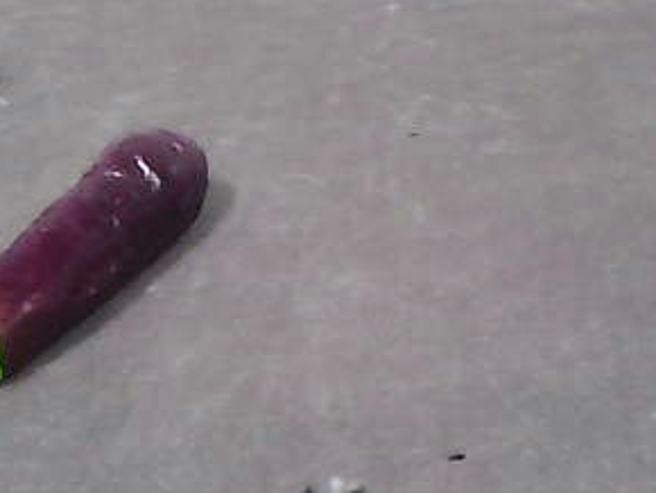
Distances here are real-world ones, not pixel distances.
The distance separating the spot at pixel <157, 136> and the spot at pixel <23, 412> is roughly 14.0 centimetres.
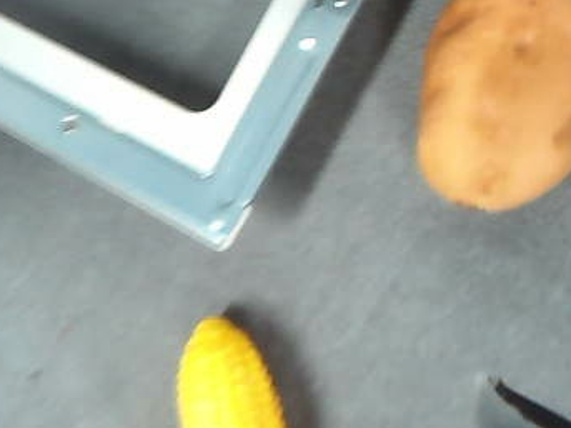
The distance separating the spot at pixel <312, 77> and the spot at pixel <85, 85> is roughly 9.6 centimetres.
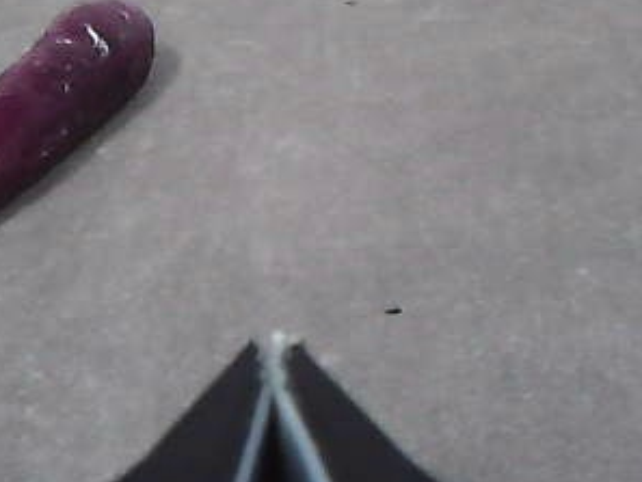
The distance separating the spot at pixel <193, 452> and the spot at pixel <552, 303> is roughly 23.8 centimetres.
